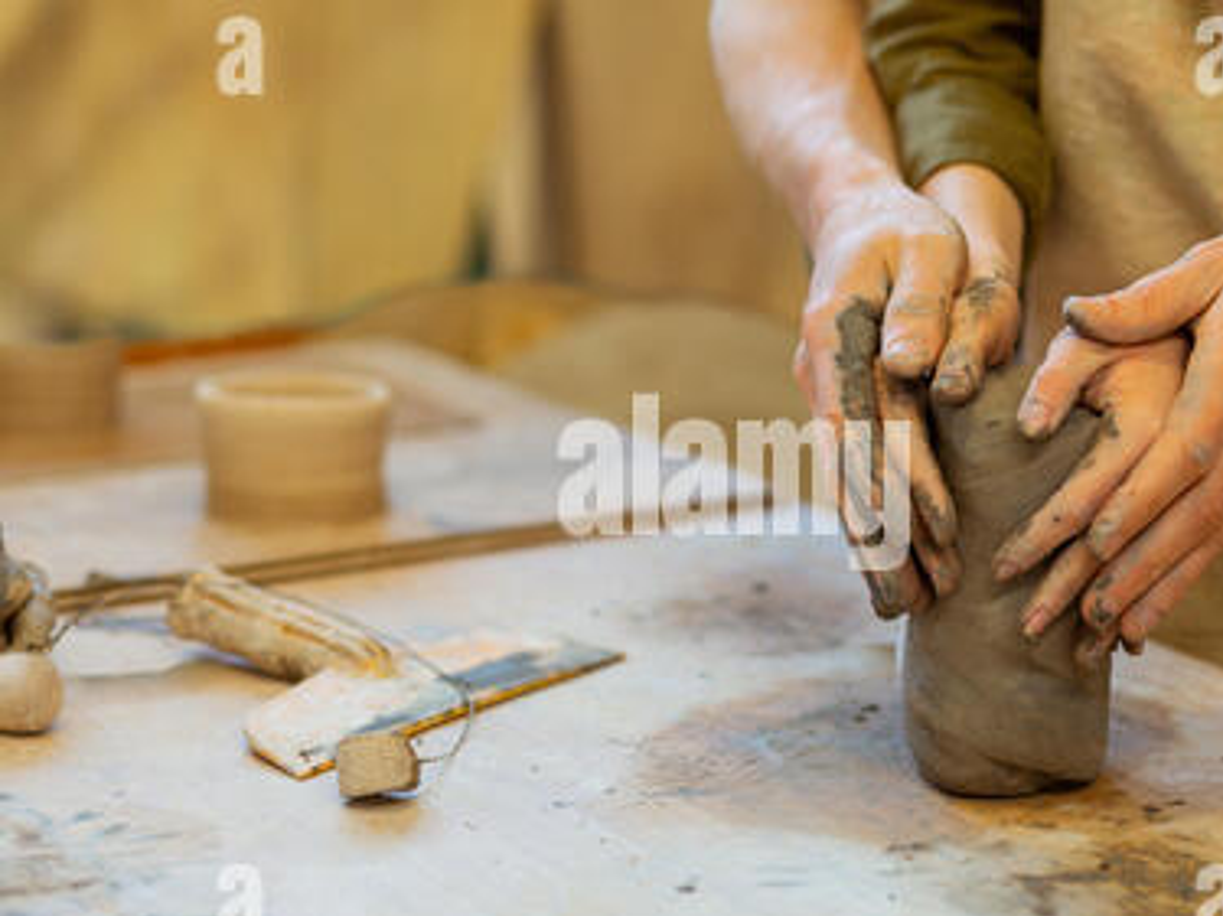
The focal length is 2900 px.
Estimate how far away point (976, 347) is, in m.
1.213
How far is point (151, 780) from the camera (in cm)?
121.3
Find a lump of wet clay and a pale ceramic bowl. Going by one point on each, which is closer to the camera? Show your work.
Lump of wet clay: at (980, 627), depth ~ 120.9 cm
Pale ceramic bowl: at (295, 444), depth ~ 156.5 cm
Compare the depths: 120.9 < 156.5
Closer: lump of wet clay
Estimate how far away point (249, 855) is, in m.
1.145
